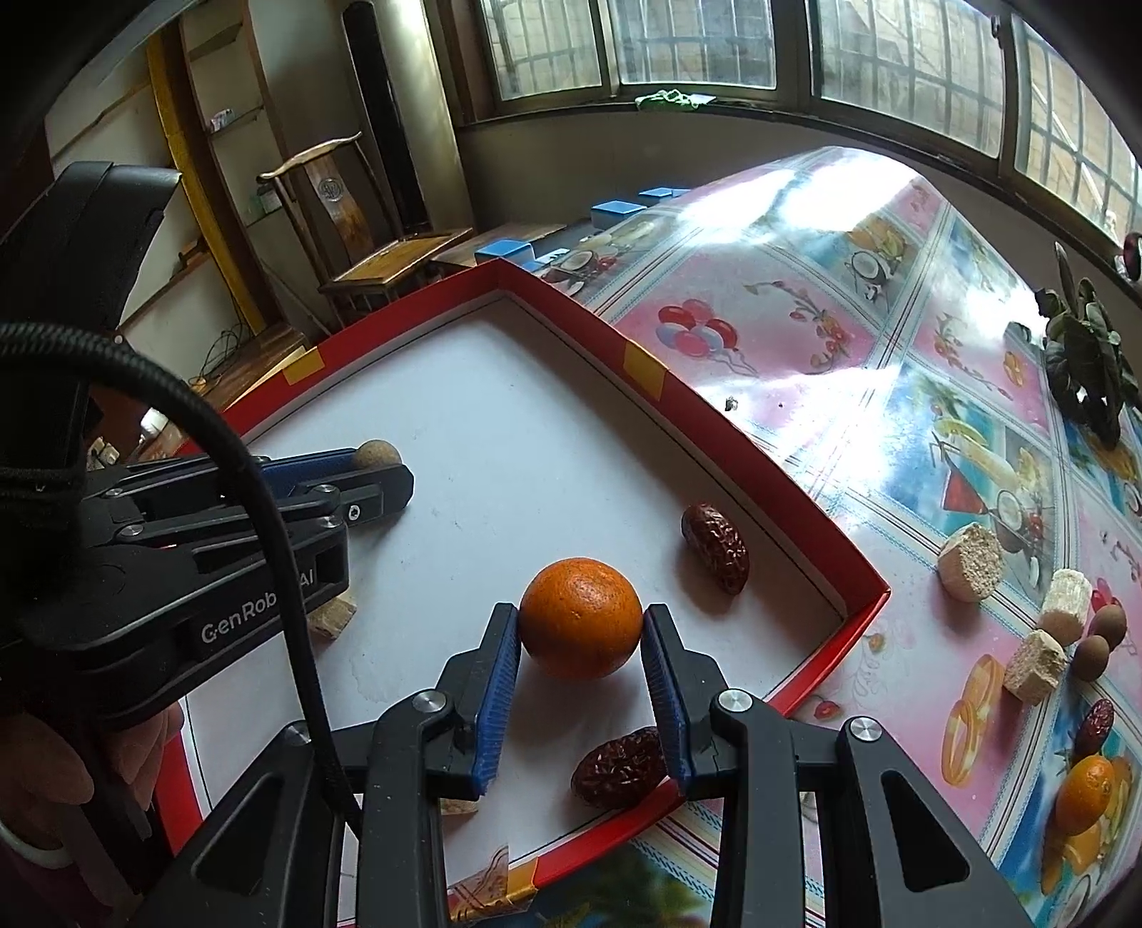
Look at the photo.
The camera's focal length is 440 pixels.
<question>What width must the gripper clear to close on the date at 711,536?</question>
<answer>1.5 cm</answer>
<question>What does the orange at 580,613 measure across?</question>
<answer>3.3 cm</answer>
<question>How do the date at 711,536 and the orange at 580,613 compare, which is closer to the camera?</question>
<answer>the orange</answer>
